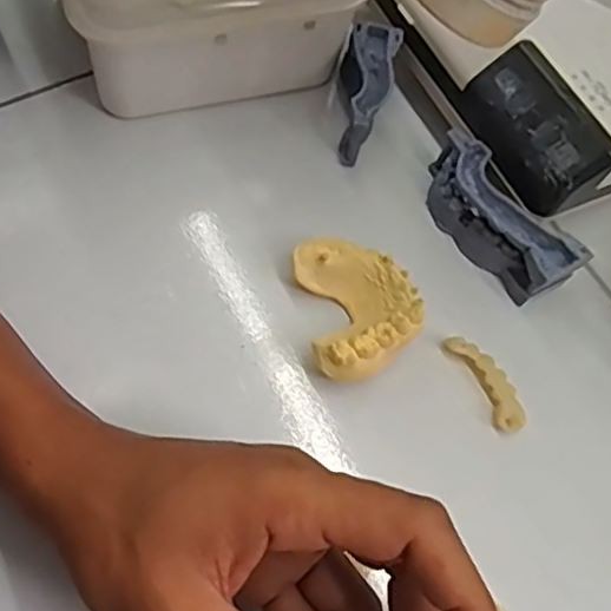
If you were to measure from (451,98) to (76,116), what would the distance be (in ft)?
0.682

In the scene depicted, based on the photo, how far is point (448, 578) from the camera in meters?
0.226

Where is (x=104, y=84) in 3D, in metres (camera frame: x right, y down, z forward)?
(-0.109, -0.121, 0.361)

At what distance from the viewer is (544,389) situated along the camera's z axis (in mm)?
360

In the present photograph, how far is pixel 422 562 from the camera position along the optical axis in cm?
22.8

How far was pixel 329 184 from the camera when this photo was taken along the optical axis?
0.388 m

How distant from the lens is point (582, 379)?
0.365m

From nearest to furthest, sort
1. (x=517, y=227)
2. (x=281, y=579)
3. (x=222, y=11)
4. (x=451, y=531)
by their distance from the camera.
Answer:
1. (x=451, y=531)
2. (x=281, y=579)
3. (x=222, y=11)
4. (x=517, y=227)

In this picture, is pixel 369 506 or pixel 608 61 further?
pixel 608 61

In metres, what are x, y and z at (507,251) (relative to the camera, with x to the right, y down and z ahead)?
(0.096, -0.028, 0.366)

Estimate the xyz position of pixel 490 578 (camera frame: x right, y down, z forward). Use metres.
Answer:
(0.074, 0.114, 0.324)

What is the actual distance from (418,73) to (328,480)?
24.9 centimetres

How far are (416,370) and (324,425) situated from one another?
5.3 cm

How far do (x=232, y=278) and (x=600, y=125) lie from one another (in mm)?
183

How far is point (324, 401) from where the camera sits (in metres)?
0.345

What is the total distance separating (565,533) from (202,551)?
0.176m

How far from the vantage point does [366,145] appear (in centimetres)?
40.1

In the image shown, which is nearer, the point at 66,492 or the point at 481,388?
the point at 66,492

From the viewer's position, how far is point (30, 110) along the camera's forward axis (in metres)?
0.382

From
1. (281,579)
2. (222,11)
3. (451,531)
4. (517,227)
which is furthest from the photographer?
(517,227)

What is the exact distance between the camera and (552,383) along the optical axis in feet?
1.189

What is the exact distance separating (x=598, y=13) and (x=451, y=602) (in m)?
0.300
